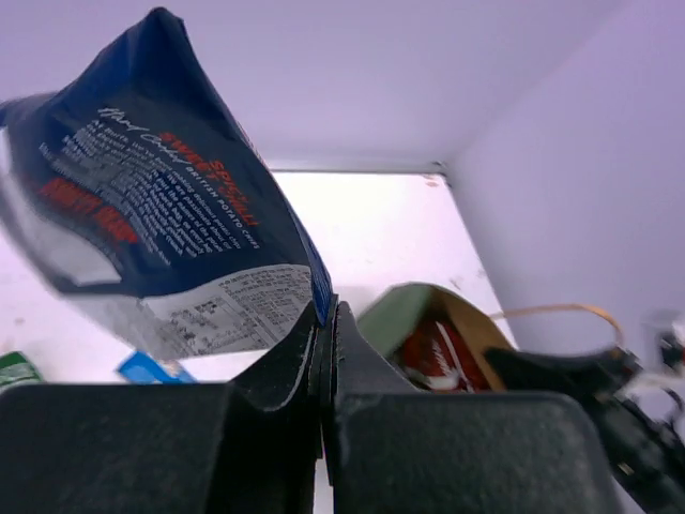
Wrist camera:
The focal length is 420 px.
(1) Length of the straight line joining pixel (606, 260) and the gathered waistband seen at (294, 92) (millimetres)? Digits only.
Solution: gathered waistband not visible
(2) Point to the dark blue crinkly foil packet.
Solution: (161, 214)
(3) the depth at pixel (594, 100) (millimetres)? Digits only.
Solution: 733
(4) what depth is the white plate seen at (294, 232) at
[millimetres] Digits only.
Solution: no white plate in view
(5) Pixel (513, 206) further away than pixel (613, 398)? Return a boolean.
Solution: true
